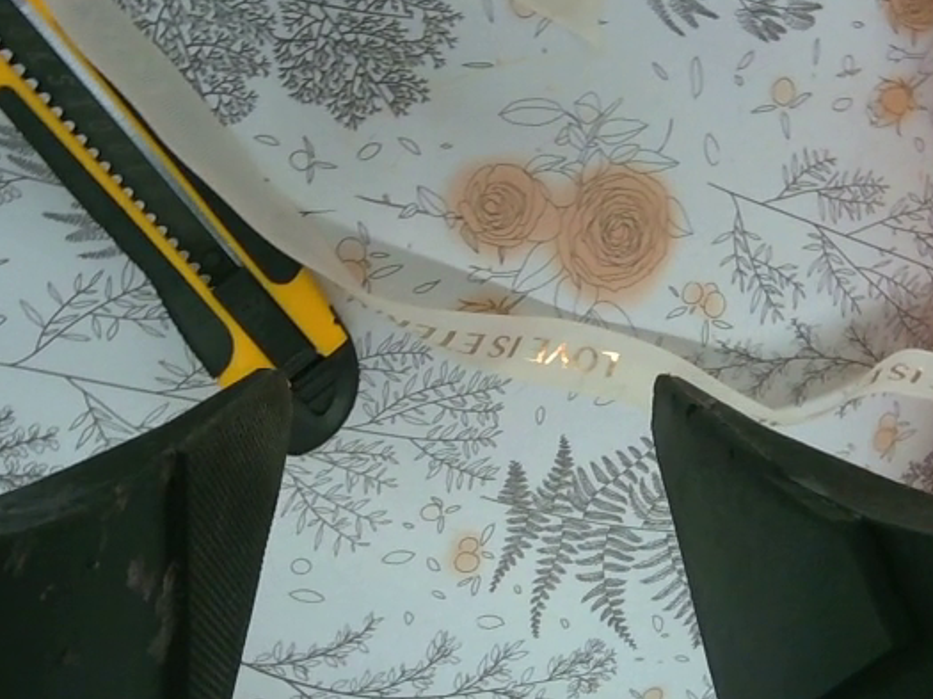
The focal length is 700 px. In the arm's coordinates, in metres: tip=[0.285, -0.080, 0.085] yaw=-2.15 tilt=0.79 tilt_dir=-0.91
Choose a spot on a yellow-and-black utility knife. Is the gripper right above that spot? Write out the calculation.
Yellow-and-black utility knife: at (242, 301)
Spot straight below the gripper: (399, 328)
Gap right in the image ≈ -0.046 m
Gap up in the image ≈ 0.013 m
Image right, in the arm's axes = (cos(yaw), sin(yaw)) = (cos(-2.15), sin(-2.15)) = (-0.547, -0.837)
Image up, in the arm's axes = (-sin(yaw), cos(yaw)) = (0.837, -0.547)
Move = gap right × image right + gap up × image up = -0.046 × (-0.547, -0.837) + 0.013 × (0.837, -0.547) = (0.036, 0.031) m
New position = tip + move = (0.285, -0.080) + (0.036, 0.031) = (0.321, -0.049) m
Distance to move = √(0.036² + 0.031²) = 0.048 m
Lined up (within 0.02 m)? 0.048 ≥ 0.02, so no
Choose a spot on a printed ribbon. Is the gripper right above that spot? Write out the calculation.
Printed ribbon: at (578, 358)
Spot straight below the gripper: (399, 328)
Gap right in the image ≈ 0.062 m
Gap up in the image ≈ -0.014 m
Image right, in the arm's axes = (cos(yaw), sin(yaw)) = (cos(-2.15), sin(-2.15)) = (-0.547, -0.837)
Image up, in the arm's axes = (-sin(yaw), cos(yaw)) = (0.837, -0.547)
Move = gap right × image right + gap up × image up = 0.062 × (-0.547, -0.837) + (-0.014) × (0.837, -0.547) = (-0.046, -0.044) m
New position = tip + move = (0.285, -0.080) + (-0.046, -0.044) = (0.239, -0.124) m
Distance to move = √((-0.046)² + (-0.044)²) = 0.064 m
Lined up (within 0.02 m)? 0.064 ≥ 0.02, so no
